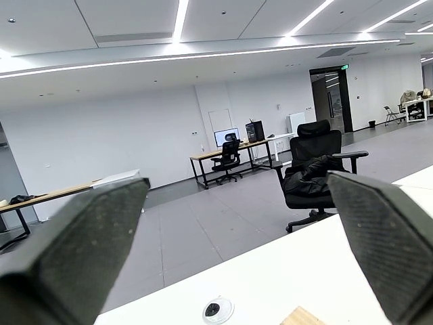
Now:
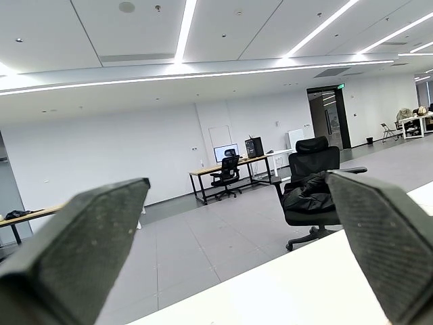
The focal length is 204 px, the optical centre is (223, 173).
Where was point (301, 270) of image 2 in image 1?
[302, 247]
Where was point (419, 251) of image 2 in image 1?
on the gripper
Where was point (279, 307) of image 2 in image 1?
[282, 280]
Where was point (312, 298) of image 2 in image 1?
[312, 272]
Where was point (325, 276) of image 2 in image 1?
[325, 253]
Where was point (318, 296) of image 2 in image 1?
[319, 270]
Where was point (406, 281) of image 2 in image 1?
on the gripper
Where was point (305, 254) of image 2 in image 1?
[306, 233]
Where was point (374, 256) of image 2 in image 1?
on the gripper
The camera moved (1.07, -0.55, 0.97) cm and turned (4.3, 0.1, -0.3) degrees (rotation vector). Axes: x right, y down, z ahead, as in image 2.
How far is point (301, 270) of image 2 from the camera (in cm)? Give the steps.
Same point in image 1: (302, 247)
Lens distortion: small
Corrected for the turn = (302, 247) rotated by (-4.3, -0.1, 0.3) degrees = (304, 265)
Parallax in y = 265 - 270 = -5 px, too small to triangulate
Depth ≈ 45.6 cm
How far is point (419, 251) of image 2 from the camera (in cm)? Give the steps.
Same point in image 1: it moves with the camera, so can't triangulate
Depth ≈ 5.1 cm
